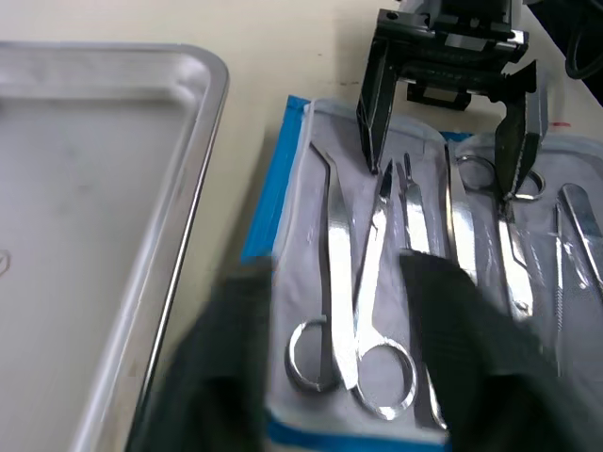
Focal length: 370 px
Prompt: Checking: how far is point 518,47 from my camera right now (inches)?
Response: Maybe 7.1 in.

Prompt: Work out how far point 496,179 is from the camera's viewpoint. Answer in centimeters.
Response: Roughly 18.4 cm from the viewpoint.

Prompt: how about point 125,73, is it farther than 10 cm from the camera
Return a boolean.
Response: true

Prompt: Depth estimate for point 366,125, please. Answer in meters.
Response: Maybe 0.180 m.

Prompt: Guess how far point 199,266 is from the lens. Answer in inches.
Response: The depth is 6.5 in.

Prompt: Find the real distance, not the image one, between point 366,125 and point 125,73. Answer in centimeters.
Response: Around 17.3 cm.

